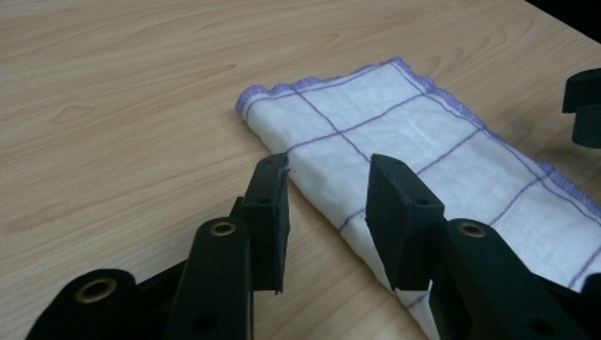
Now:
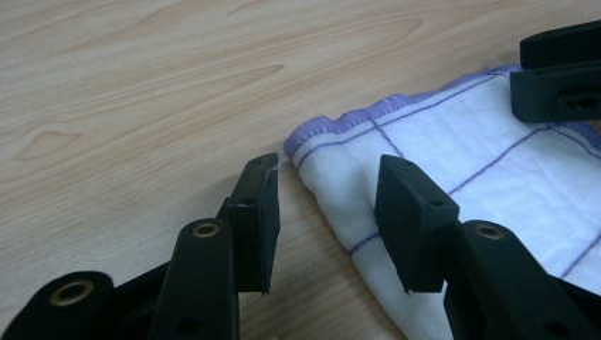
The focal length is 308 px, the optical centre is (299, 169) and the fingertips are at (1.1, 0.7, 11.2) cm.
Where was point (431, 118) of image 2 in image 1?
[336, 91]
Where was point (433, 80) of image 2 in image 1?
[341, 71]
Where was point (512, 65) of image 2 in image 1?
[397, 60]
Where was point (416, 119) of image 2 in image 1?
[324, 91]
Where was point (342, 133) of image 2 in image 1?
[273, 95]
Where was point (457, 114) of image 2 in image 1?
[354, 89]
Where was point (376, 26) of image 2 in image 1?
[304, 38]
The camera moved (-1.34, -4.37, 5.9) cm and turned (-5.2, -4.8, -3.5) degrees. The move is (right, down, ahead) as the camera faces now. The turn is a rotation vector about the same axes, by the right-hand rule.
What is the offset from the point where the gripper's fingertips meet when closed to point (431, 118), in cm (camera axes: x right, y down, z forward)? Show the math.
In image 1: (336, 91)
Lens distortion: small
Corrected for the turn = (336, 91) rotated by (5.2, 4.8, 3.5) degrees = (370, 62)
Shift in x = 370 - 431 = -61 px
Pixels from centre = 370 - 299 = 71 px
Depth = (focal length * move right - pixels from centre * move ahead) / shift = (308 * (-1.34) - 71 * 5.9) / (-61) = (-412.72 - 418.9) / (-61) = -831.62 / (-61) = 13.6 cm
Right of the camera = (x - centre x) * depth / focal length = (431 - 299) * 13.6 / 308 = 5.8 cm
Down from the camera = (y - centre y) * depth / focal length = (118 - 169) * 13.6 / 308 = -2.3 cm
From the fingertips = (right, down, depth) - fingertips = (5.8, -2.3, 13.6) - (1.1, 0.7, 11.2) = (4.7, -3.0, 2.4) cm
Between the fingers? no
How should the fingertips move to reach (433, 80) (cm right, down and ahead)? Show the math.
In image 1: (341, 71)
Lens distortion: small
Corrected for the turn = (341, 71) rotated by (5.2, 4.8, 3.5) degrees = (377, 41)
Shift in x = 377 - 433 = -56 px
Pixels from centre = 377 - 299 = 78 px
Depth = (focal length * move right - pixels from centre * move ahead) / shift = (308 * (-1.34) - 78 * 5.9) / (-56) = (-412.72 - 460.2) / (-56) = -872.92 / (-56) = 15.6 cm
Right of the camera = (x - centre x) * depth / focal length = (433 - 299) * 15.6 / 308 = 6.8 cm
Down from the camera = (y - centre y) * depth / focal length = (80 - 169) * 15.6 / 308 = -4.5 cm
From the fingertips = (right, down, depth) - fingertips = (6.8, -4.5, 15.6) - (1.1, 0.7, 11.2) = (5.7, -5.2, 4.4) cm
Between the fingers? no
